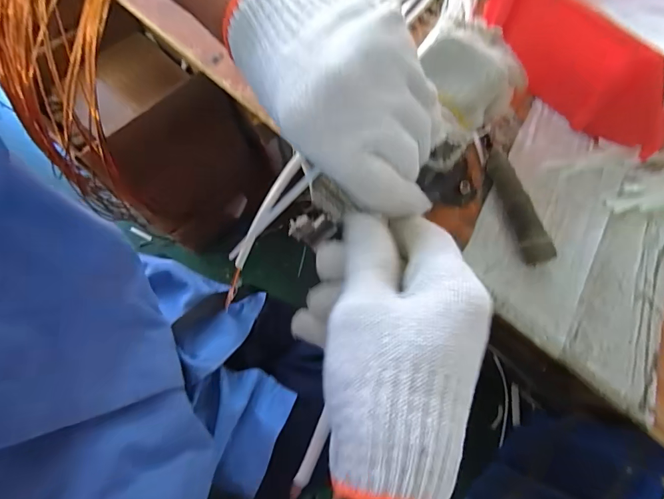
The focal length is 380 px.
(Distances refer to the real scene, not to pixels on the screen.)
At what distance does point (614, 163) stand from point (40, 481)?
56.2 cm

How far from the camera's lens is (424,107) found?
21.4cm

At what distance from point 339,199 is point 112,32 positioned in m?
0.925

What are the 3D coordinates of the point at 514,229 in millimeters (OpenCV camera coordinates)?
(186, -21, 378)

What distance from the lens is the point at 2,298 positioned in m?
0.265

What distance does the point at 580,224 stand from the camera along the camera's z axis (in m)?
0.390

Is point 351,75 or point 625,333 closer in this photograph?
point 351,75

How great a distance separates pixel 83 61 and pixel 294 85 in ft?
2.133

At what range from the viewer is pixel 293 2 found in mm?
197

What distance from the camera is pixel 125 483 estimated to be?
0.938 ft

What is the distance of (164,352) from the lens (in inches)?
13.83

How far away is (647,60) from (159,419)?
0.531 meters

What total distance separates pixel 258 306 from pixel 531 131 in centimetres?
40.8

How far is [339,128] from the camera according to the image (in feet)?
0.605

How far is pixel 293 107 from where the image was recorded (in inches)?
7.14

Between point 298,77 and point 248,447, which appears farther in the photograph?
point 248,447

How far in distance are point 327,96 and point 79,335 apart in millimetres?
271

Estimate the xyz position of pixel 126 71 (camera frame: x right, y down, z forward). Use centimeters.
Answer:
(-46.0, -40.1, 88.0)

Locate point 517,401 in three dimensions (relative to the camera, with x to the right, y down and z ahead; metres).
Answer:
(0.536, 0.435, 1.071)

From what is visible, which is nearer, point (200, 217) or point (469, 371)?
point (469, 371)

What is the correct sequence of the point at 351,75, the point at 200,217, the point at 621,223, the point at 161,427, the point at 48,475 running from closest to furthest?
the point at 351,75 < the point at 48,475 < the point at 161,427 < the point at 621,223 < the point at 200,217

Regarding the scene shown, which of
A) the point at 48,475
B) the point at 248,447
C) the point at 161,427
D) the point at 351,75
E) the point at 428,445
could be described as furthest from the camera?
the point at 248,447

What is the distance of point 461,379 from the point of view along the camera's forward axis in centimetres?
15.6
